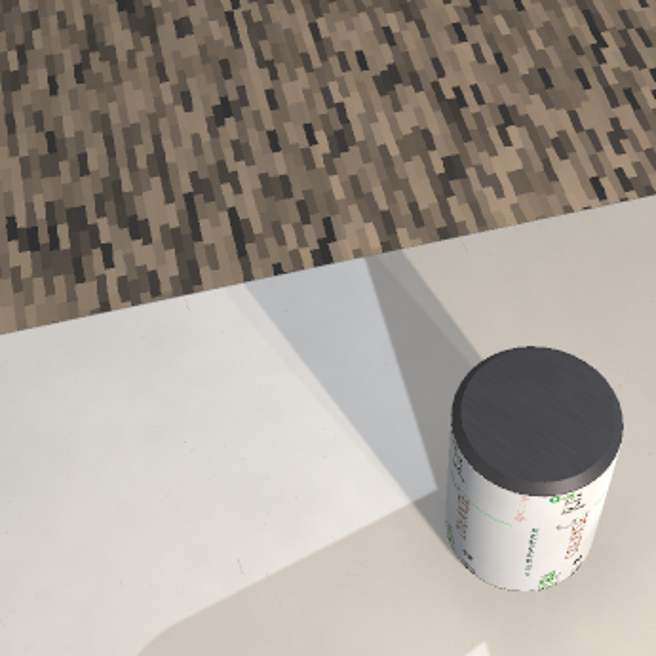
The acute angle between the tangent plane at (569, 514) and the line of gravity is 0 deg.
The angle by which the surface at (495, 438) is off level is 0 deg.
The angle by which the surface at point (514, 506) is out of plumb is 0 deg.
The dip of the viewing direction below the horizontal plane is 55 deg.
